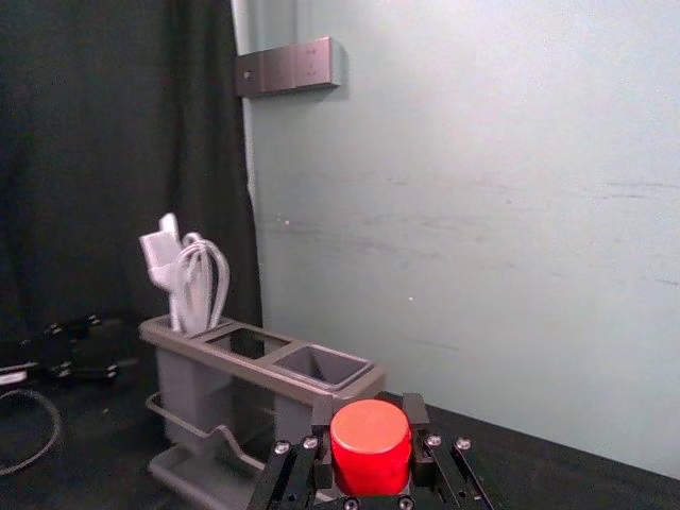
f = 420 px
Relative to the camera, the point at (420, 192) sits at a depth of 81.0 centimetres.
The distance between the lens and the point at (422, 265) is 83.6 centimetres.
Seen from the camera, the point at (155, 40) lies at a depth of 85.0 centimetres.
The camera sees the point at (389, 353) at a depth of 91.5 centimetres.
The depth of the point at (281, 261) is 103.1 centimetres.
